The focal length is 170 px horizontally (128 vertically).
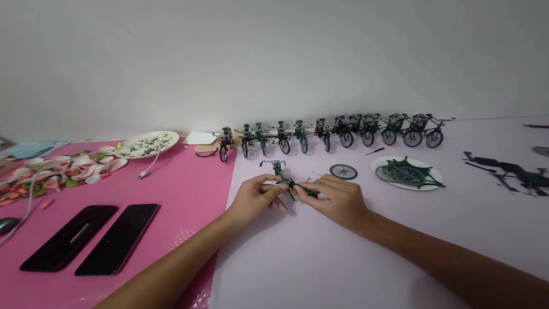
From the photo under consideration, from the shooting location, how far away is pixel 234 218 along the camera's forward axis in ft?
0.911

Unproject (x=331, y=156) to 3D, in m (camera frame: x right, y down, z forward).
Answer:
(0.173, 0.010, 0.520)

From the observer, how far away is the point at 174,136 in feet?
2.025

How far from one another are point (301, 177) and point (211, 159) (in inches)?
11.66

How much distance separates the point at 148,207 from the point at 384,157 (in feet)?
2.522

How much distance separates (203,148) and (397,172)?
22.95 inches

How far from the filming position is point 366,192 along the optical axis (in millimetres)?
396

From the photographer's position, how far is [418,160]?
48.4cm

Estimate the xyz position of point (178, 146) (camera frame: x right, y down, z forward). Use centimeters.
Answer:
(-35.9, -3.8, 60.2)

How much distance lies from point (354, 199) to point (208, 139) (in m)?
0.534

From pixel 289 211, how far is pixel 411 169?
33.4 centimetres

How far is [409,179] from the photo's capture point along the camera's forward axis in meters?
0.415

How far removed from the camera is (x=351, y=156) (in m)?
0.515

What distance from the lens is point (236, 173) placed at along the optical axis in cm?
47.4

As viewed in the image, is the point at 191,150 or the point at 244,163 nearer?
the point at 244,163

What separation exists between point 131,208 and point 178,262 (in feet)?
1.434

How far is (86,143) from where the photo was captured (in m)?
0.671

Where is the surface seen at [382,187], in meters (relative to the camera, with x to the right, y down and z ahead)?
(0.251, 0.103, 0.403)

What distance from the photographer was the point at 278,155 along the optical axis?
53.0 centimetres
